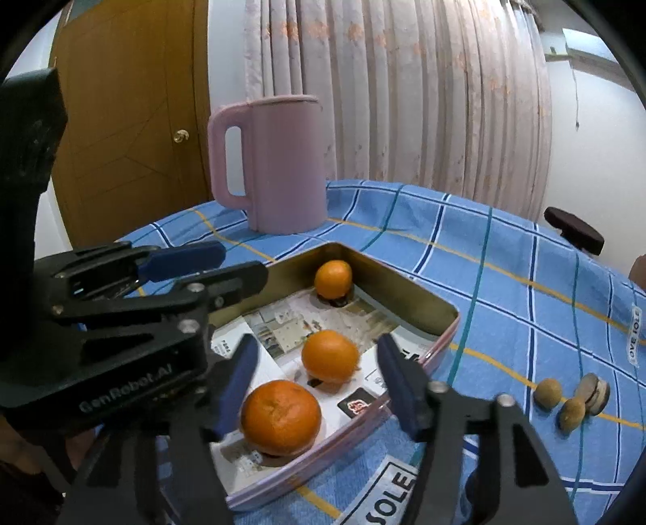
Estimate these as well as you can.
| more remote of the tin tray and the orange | The tin tray |
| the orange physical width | 0.04 m |
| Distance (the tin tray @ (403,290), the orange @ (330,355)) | 0.09 m |
